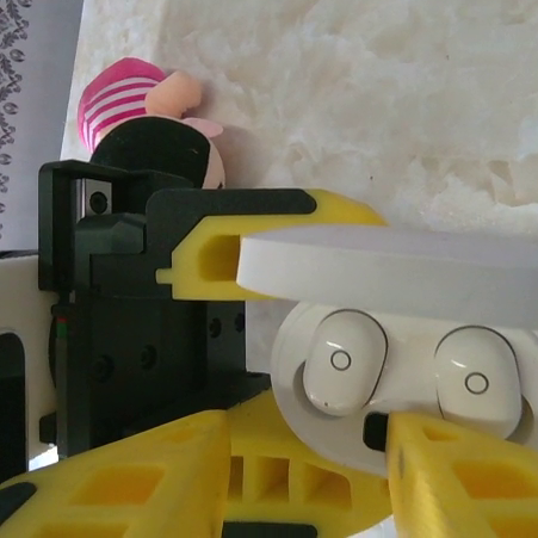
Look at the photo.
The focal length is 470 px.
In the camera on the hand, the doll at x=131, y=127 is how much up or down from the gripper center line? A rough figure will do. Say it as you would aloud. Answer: Up: sixteen millimetres.
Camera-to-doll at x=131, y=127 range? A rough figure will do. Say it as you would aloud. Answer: Three hundred six millimetres.
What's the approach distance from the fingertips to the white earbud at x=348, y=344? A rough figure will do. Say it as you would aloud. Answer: Seven millimetres.
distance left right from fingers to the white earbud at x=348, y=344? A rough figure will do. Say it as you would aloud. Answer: Right: eight millimetres.
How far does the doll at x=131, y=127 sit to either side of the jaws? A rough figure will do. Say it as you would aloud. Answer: Left: one hundred thirteen millimetres.
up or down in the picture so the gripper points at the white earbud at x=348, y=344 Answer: Up.
